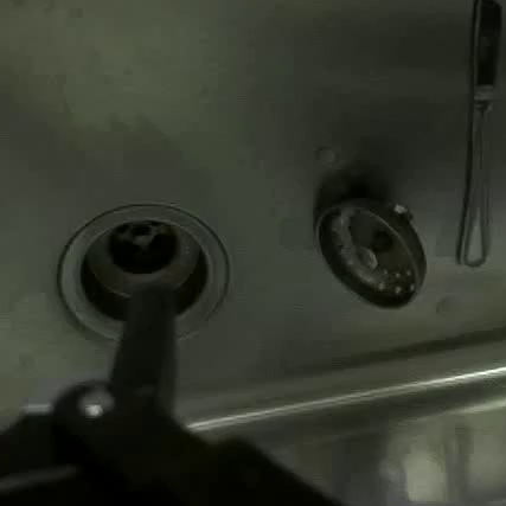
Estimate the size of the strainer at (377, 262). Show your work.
Physical size ≈ 7.8 cm
Edges: (349, 198), (398, 308)
Apparent size = sqrt((398 - 349)^2 + (308 - 198)^2) = 120 px
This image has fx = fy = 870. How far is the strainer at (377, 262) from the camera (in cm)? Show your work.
Depth = focal length * physical size / apparent size = 870 * 7.8 / 120 = 56.5 cm
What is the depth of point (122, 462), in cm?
10.2
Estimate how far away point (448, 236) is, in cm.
61.1
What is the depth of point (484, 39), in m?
0.536
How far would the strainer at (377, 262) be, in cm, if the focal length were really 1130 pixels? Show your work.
Depth = focal length * physical size / apparent size = 1130 * 7.8 / 120 = 73.5 cm
